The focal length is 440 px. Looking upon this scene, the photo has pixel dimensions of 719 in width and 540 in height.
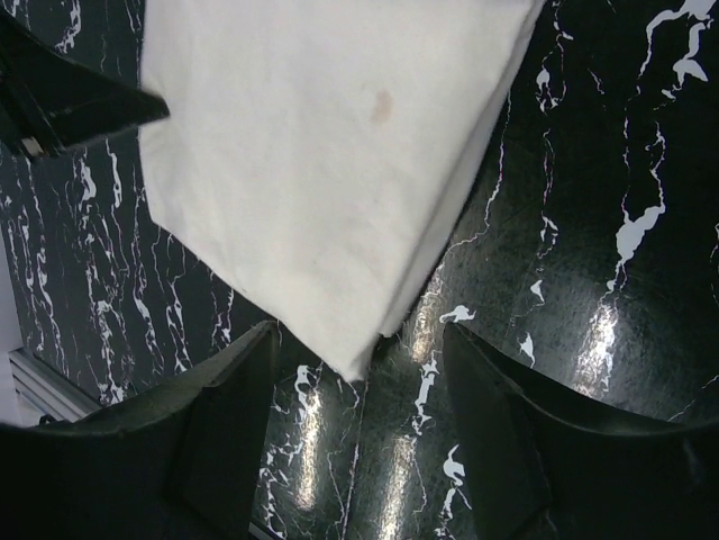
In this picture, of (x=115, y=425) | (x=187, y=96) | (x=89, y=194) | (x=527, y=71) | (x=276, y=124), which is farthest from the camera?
(x=89, y=194)

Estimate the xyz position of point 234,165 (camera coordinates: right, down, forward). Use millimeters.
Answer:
(-86, -72, 291)

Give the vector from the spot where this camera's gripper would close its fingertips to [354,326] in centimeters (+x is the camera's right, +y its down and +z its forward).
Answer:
(-0.4, 1.2, 11.7)

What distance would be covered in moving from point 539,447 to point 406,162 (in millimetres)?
174

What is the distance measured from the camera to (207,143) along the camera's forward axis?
299mm

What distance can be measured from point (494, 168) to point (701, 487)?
0.682 ft

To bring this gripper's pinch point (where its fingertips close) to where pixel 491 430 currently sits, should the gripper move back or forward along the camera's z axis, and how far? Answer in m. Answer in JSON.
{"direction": "back", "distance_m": 0.054}

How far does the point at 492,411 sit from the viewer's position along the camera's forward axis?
9.4cm

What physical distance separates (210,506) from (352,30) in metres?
0.216

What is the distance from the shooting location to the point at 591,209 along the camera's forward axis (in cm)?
21.1

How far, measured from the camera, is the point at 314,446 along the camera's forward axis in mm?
363

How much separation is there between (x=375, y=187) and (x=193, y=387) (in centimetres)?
16.7

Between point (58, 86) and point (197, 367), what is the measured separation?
273mm

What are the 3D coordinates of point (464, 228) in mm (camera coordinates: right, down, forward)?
(57, -26, 248)

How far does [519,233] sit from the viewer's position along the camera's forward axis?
0.763 feet

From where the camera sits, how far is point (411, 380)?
293 millimetres

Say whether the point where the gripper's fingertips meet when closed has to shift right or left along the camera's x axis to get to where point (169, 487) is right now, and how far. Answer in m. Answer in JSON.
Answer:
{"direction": "left", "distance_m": 0.029}

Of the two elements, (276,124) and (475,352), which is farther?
(276,124)

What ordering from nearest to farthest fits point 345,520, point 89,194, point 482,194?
point 482,194 < point 345,520 < point 89,194

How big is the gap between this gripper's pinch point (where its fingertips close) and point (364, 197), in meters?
0.110

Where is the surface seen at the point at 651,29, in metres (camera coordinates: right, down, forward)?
(0.121, -0.103, 0.183)

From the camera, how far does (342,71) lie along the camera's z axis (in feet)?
0.746

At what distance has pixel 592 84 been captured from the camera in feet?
0.652

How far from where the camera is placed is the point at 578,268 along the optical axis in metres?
0.221

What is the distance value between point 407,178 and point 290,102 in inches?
3.33

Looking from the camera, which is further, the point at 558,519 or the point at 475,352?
the point at 475,352

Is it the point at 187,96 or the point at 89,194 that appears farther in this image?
the point at 89,194
